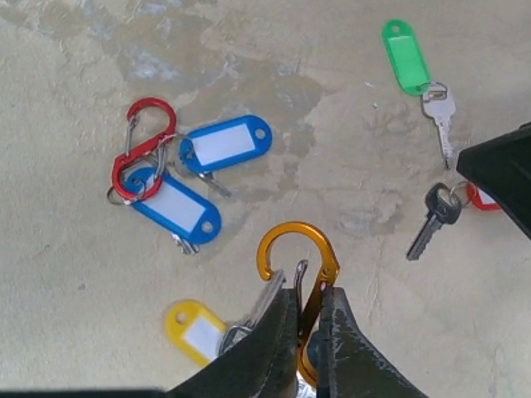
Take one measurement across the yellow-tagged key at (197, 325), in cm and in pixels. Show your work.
Physical size ~ 2.2 cm
Edges: (179, 347), (210, 311)
Size in pixels = sqrt((210 - 179)**2 + (347 - 311)**2) = 48 px
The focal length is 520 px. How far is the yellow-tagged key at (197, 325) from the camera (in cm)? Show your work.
Depth = focal length * physical size / size in pixels = 520 * 2.2 / 48 = 23.8 cm
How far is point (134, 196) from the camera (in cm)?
23.5
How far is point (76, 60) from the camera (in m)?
0.24
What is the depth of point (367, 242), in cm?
29.1
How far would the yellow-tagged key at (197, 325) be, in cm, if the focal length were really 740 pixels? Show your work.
Depth = focal length * physical size / size in pixels = 740 * 2.2 / 48 = 33.9 cm
